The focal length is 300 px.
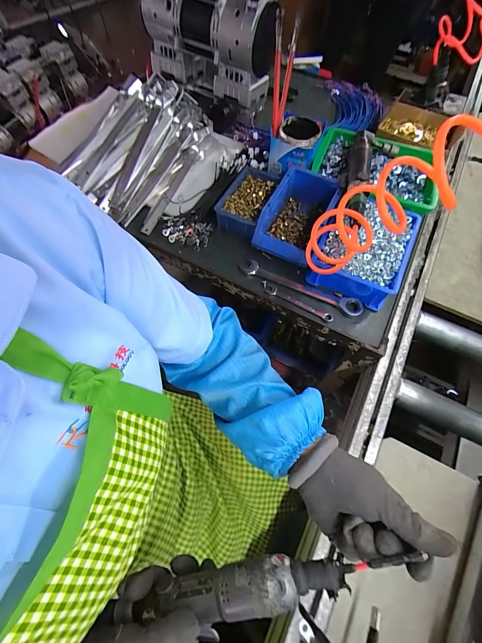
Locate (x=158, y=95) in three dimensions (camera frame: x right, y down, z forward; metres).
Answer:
(-0.185, -0.505, 0.662)

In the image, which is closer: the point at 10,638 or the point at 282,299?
the point at 10,638

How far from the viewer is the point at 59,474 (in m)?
0.210

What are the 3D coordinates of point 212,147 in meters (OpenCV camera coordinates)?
(-0.067, -0.404, 0.689)

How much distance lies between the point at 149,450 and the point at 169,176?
2.011 feet

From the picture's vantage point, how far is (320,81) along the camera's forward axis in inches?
33.39

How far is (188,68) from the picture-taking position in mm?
743

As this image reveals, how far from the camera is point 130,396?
0.249m

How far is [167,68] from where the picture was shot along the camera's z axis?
75.9 cm

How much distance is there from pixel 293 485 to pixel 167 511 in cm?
21.6

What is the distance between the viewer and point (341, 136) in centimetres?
62.7

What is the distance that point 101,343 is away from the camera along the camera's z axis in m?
0.220

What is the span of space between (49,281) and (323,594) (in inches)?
17.77

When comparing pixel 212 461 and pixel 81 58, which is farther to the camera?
pixel 81 58

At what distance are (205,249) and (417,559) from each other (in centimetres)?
52.6

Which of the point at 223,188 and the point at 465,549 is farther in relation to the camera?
the point at 223,188

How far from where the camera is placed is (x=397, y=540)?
10.34 inches

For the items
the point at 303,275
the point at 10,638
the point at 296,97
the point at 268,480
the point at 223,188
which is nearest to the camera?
the point at 10,638

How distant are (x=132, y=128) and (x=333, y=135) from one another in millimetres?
444

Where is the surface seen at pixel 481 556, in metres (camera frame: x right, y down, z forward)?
(0.304, 0.296, 0.373)

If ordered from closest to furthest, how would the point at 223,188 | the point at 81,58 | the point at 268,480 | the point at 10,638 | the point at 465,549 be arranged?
the point at 10,638, the point at 465,549, the point at 268,480, the point at 223,188, the point at 81,58

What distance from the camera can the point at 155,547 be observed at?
0.392 meters

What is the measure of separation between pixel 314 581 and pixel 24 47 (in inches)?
84.24
